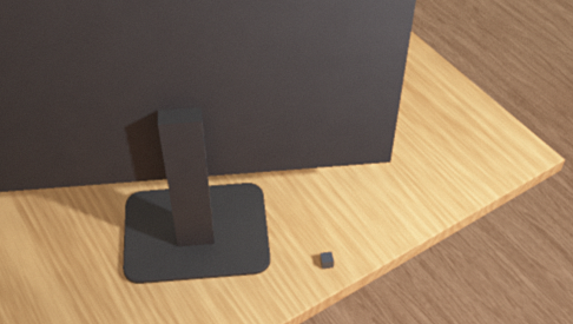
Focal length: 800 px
**Question:** How far off is the monitor at pixel (173, 87) from the spot at pixel (499, 150)?
Options: 0.61 metres | 0.31 metres | 0.16 metres
**Answer:** 0.61 metres

**Question:** Tell me if the spot at pixel (43, 94) is farther away than the spot at pixel (499, 150).
Options: No | Yes
**Answer:** No

**Question:** Figure out whether the spot at pixel (217, 193) or the monitor at pixel (173, 87) is nearer the camera.
Options: the spot at pixel (217, 193) | the monitor at pixel (173, 87)
**Answer:** the monitor at pixel (173, 87)

**Question:** Relative to the camera, is the spot at pixel (228, 233) farther off than the spot at pixel (210, 116)?
Options: No | Yes
**Answer:** Yes

**Question:** Is it the spot at pixel (256, 192) or the spot at pixel (410, 323) that's closer to the camera?
Options: the spot at pixel (410, 323) | the spot at pixel (256, 192)
**Answer:** the spot at pixel (256, 192)

**Question:** Between the spot at pixel (256, 192) and the spot at pixel (210, 116), how far is it?
Options: 0.19 metres | 0.27 metres | 0.53 metres | 0.37 metres
**Answer:** 0.27 metres

**Question:** Not the pixel distance, the real one: how far is the spot at pixel (410, 323) from the spot at pixel (217, 193)?
Options: 3.38 metres | 1.07 metres | 0.60 metres | 1.90 metres
**Answer:** 1.07 metres

